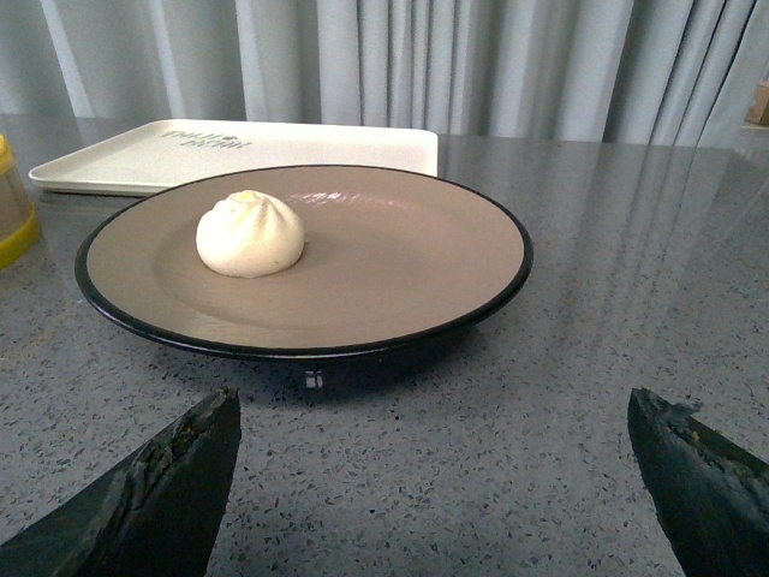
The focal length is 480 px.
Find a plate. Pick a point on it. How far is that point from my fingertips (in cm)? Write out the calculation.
Where the fingertips would meet: at (422, 402), depth ≈ 10.0 cm
Plate: at (397, 260), depth ≈ 28.0 cm
Ahead = object depth - fingertip depth = 28.0 - 10.0 = 18.0 cm
Right of the fingertips ≈ -0.1 cm
Down from the fingertips ≈ -4.3 cm
Total distance = sqrt(ahead^2 + right^2 + down^2) = sqrt(18.0^2 + (-0.1)^2 + (-4.3)^2) = 18.5 cm
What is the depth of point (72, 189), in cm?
43.2
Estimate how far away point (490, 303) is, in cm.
18.9
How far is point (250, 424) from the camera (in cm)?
19.6
